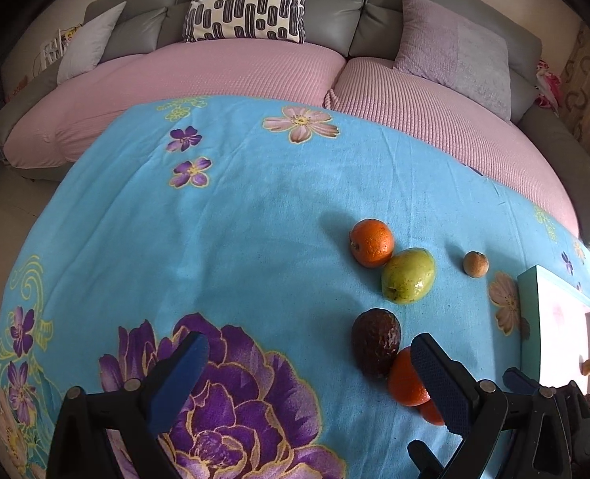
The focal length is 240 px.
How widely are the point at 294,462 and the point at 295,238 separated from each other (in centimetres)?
15.6

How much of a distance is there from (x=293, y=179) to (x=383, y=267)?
108 mm

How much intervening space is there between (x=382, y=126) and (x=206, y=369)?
0.324 m

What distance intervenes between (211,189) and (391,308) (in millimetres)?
174

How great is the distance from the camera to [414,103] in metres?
0.365

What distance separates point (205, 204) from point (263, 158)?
0.073 m

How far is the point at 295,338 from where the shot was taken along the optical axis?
0.142 metres

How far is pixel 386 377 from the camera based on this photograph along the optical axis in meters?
0.131

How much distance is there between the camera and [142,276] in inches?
5.92

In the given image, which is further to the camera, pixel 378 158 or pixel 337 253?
pixel 378 158

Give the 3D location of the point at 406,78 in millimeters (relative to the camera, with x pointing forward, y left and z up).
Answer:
(447, -257, 395)

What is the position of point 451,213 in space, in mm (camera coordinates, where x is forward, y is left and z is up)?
(217, -164, 31)

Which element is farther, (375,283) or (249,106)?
(249,106)

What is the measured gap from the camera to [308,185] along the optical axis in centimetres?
21.1

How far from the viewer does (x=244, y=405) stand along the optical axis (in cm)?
11.5

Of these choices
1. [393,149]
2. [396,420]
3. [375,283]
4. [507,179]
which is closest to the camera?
[396,420]

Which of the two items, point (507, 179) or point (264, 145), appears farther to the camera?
point (507, 179)

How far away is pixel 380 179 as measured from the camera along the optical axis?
0.227 metres

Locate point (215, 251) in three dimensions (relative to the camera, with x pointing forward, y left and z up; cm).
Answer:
(16.9, 5.7, -0.8)

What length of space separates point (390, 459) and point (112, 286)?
23.0cm

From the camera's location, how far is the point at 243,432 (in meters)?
0.107

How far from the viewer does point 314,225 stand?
0.191 meters

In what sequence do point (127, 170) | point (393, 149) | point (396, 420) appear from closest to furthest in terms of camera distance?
point (396, 420) → point (127, 170) → point (393, 149)
